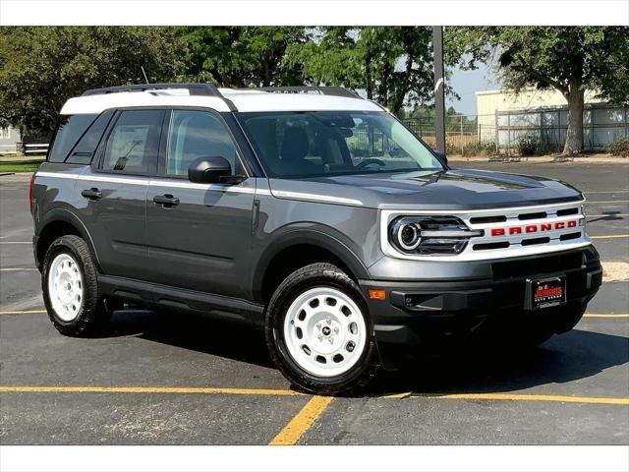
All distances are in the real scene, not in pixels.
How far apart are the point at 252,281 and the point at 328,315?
2.12 ft

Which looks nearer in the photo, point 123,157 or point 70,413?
point 70,413

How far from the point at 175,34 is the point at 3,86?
373 inches

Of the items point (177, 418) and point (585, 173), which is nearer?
point (177, 418)

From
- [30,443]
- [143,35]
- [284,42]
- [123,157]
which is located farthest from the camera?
[284,42]

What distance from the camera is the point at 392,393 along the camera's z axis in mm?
5359

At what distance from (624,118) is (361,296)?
120 ft

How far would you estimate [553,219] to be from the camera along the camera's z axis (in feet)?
17.5

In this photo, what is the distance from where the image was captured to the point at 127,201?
6598mm

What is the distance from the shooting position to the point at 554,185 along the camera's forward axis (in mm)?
5668

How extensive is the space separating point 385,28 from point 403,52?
8.55 ft

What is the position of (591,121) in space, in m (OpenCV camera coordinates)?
(13.12, -5.43, 39.69)

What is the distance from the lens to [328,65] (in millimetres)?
36688

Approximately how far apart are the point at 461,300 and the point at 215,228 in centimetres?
191

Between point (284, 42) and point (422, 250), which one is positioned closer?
point (422, 250)

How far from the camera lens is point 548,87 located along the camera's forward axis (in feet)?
128

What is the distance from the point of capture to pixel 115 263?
6.80m

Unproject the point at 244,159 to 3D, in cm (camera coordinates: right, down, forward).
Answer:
(-49, -53, 584)

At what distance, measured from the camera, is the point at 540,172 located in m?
29.3

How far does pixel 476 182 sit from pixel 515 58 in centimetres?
3279

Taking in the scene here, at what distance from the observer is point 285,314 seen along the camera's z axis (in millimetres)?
5441

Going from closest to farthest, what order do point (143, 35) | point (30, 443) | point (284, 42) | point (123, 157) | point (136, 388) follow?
point (30, 443) → point (136, 388) → point (123, 157) → point (143, 35) → point (284, 42)

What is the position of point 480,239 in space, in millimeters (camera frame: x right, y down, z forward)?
(980, 20, 4949)
